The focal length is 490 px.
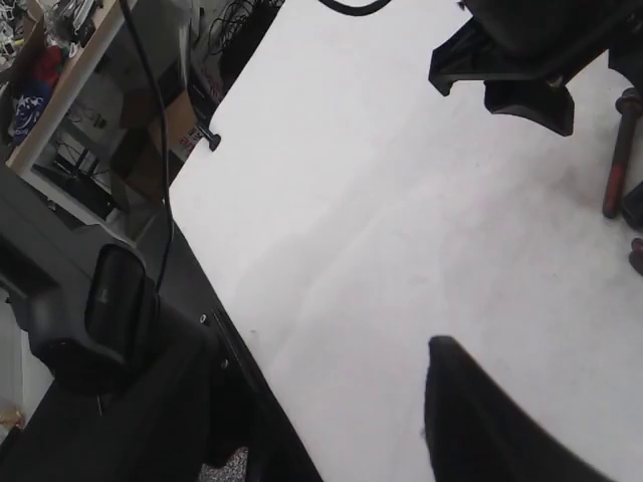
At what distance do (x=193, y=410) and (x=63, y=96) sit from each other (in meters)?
1.56

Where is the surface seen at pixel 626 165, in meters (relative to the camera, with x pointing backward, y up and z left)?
(-0.311, 0.032, -0.181)

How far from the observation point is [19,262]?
0.31 m

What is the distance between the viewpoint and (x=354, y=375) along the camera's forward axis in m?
0.38

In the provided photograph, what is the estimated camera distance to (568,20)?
0.20 meters

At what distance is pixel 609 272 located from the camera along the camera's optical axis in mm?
298

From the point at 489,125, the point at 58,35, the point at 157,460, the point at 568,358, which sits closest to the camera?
the point at 157,460

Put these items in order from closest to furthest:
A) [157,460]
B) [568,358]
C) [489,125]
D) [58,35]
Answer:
[157,460] → [568,358] → [489,125] → [58,35]

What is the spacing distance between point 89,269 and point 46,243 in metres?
0.04

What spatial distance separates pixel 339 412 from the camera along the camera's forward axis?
370 mm

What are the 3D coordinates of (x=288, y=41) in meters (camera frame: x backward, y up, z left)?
(-0.682, 0.241, 0.065)

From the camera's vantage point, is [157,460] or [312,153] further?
[312,153]

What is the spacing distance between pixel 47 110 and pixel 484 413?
159.0 centimetres

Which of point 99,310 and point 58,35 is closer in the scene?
point 99,310

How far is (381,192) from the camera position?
1.467 ft

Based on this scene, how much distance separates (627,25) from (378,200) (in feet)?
0.84

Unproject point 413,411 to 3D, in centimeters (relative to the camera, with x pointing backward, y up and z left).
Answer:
(-33.4, -13.1, -5.2)

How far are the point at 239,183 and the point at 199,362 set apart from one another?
50.0 centimetres

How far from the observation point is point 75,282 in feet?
1.09

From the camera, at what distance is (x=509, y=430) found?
0.09 metres

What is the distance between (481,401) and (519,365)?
0.24m

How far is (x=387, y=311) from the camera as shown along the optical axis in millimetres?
385

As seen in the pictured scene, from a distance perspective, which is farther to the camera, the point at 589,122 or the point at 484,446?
the point at 589,122
